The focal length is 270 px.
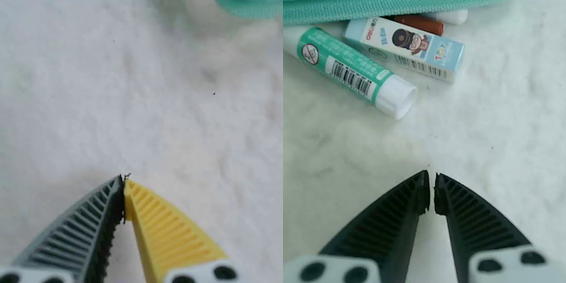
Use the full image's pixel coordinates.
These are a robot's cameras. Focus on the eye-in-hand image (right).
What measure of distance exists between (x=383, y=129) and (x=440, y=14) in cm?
7.9

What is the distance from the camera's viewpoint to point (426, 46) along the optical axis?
0.153 m

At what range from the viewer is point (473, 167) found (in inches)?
6.37

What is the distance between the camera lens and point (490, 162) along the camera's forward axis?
162 mm

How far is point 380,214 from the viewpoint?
104mm

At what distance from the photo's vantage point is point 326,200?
0.165m

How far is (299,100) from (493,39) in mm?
127

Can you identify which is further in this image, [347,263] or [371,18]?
[371,18]

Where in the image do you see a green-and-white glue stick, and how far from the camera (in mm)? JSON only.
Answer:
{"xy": [350, 71], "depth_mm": 150}

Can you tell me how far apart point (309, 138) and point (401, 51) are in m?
0.077

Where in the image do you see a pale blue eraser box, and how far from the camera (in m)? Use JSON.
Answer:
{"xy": [405, 47], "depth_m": 0.154}

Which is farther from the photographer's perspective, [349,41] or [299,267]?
[349,41]

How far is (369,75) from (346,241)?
0.090 m

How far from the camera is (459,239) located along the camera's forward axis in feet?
0.301

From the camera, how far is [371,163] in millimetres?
166

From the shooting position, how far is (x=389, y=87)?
0.484 feet

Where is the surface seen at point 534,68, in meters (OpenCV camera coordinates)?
(0.070, -0.047, 0.165)

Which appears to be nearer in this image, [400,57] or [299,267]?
[299,267]

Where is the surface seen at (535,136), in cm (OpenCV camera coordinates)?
(6.9, -0.3, 16.1)
